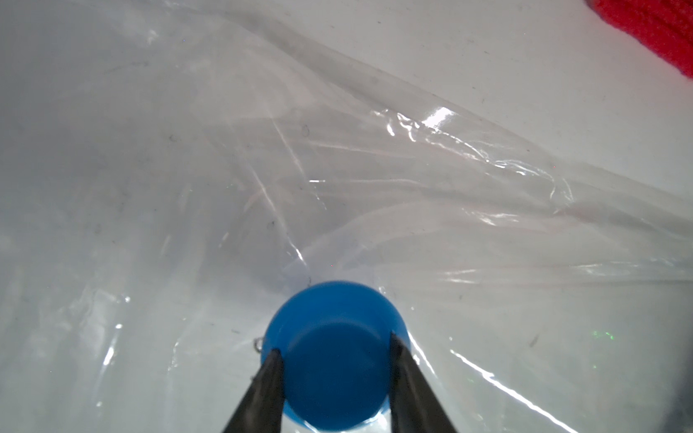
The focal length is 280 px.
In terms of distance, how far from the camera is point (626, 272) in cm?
17.4

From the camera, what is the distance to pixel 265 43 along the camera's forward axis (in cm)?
13.5

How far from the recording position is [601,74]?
0.166 meters

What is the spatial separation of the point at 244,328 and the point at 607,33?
0.258 metres

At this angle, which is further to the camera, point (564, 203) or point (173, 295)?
point (564, 203)

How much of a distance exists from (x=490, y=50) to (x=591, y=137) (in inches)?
3.04

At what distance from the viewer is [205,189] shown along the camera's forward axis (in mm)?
134

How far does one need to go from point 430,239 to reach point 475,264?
29 millimetres

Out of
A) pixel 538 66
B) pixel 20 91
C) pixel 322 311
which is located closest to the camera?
pixel 322 311

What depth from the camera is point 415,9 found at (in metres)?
0.146

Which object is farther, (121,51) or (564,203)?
(564,203)

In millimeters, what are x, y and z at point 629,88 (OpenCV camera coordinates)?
(168, -72, 170)

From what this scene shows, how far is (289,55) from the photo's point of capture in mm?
137

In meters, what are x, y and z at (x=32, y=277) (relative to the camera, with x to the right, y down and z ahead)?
(-0.144, 0.026, 0.124)

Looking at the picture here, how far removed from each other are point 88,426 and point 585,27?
0.328m

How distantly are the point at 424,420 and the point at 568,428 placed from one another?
16.6cm

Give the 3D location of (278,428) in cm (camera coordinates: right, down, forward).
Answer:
(-1.9, 5.3, 7.8)

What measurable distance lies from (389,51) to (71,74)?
0.508ft

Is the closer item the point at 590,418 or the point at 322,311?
the point at 322,311

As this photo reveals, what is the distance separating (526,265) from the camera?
16.3 cm

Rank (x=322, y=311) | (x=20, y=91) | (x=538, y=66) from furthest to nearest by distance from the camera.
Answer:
1. (x=538, y=66)
2. (x=20, y=91)
3. (x=322, y=311)

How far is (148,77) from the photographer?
127 millimetres

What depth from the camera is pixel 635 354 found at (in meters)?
0.177
